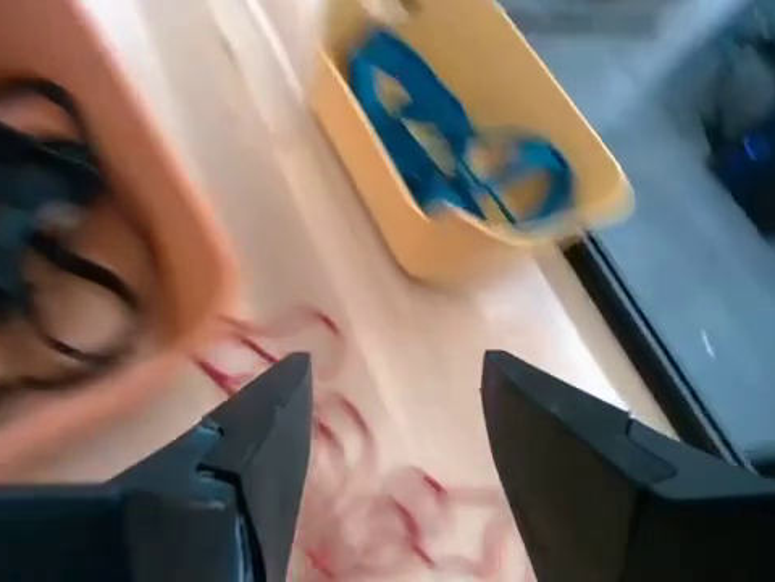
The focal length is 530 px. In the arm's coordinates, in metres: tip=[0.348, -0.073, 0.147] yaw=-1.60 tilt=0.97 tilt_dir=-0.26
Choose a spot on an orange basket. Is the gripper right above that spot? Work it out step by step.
Orange basket: pixel (12, 37)
Spot straight below the gripper: (253, 509)
Offset right in the image ≈ -0.144 m
Offset up in the image ≈ 0.188 m
Image right, in the arm's axes = (cos(yaw), sin(yaw)) = (cos(-1.60), sin(-1.60)) = (-0.029, -1.000)
Image up, in the arm's axes = (-sin(yaw), cos(yaw)) = (1.000, -0.029)
Move = offset right * image right + offset up * image up = -0.144 * (-0.029, -1.000) + 0.188 * (1.000, -0.029) = (0.192, 0.139) m
New position = tip + move = (0.348, -0.073) + (0.192, 0.139) = (0.540, 0.066) m
Length of the move = sqrt(0.192^2 + 0.139^2) = 0.237 m
Lined up (within 0.02 m)? 0.237 >= 0.02, so no
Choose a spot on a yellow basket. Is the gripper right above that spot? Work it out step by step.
Yellow basket: pixel (449, 249)
Spot straight below the gripper: (253, 509)
Offset right in the image ≈ 0.084 m
Offset up in the image ≈ 0.128 m
Image right, in the arm's axes = (cos(yaw), sin(yaw)) = (cos(-1.60), sin(-1.60)) = (-0.029, -1.000)
Image up, in the arm's axes = (-sin(yaw), cos(yaw)) = (1.000, -0.029)
Move = offset right * image right + offset up * image up = 0.084 * (-0.029, -1.000) + 0.128 * (1.000, -0.029) = (0.126, -0.088) m
New position = tip + move = (0.348, -0.073) + (0.126, -0.088) = (0.474, -0.161) m
Length of the move = sqrt(0.126^2 + (-0.088)^2) = 0.154 m
Lined up (within 0.02 m)? 0.154 >= 0.02, so no
